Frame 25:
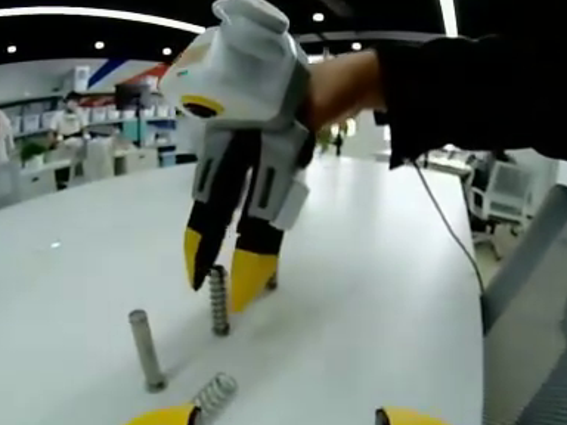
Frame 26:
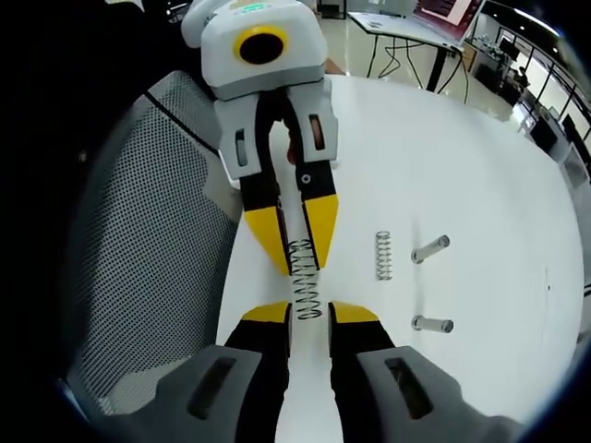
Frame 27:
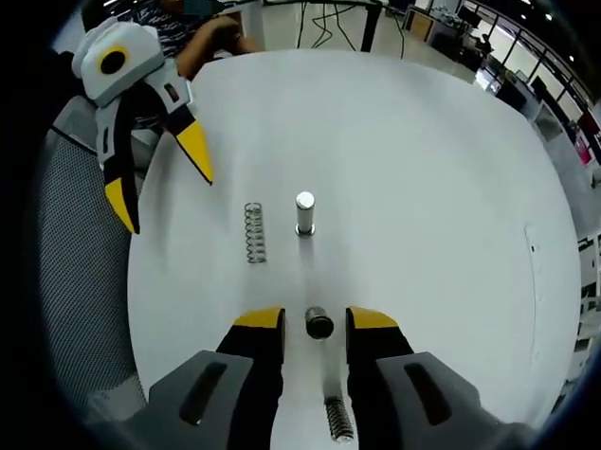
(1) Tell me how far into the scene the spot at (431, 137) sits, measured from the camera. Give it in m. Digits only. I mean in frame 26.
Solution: 0.267
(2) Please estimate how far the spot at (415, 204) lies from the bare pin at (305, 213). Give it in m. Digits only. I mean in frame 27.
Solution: 0.130
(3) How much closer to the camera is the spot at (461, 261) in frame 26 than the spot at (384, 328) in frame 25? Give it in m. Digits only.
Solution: 0.071
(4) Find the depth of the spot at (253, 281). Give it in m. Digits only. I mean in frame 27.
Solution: 0.163
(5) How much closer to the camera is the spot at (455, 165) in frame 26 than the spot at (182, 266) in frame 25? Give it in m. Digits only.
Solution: 0.122
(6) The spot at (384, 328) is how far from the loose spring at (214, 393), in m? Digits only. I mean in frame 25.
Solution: 0.156
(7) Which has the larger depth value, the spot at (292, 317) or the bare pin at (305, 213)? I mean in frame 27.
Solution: spot at (292, 317)
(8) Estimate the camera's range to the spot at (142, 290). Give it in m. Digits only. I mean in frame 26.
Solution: 0.132
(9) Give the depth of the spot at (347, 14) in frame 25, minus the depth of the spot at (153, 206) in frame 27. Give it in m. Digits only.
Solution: 3.630
